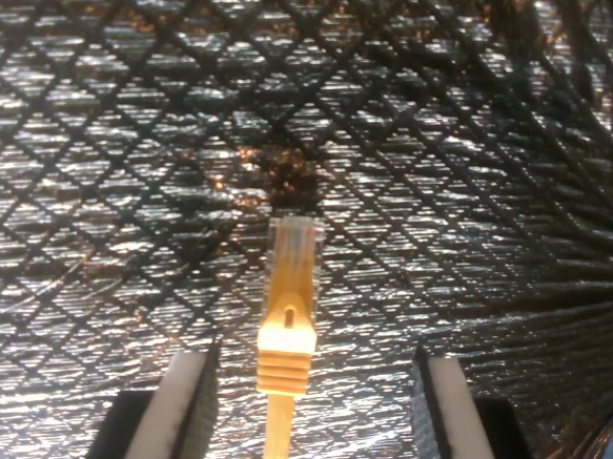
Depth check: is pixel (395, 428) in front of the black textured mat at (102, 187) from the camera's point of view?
no
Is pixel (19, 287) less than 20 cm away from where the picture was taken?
yes
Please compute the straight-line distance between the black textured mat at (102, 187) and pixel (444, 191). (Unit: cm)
7.1 cm
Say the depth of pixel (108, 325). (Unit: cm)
14.5 cm
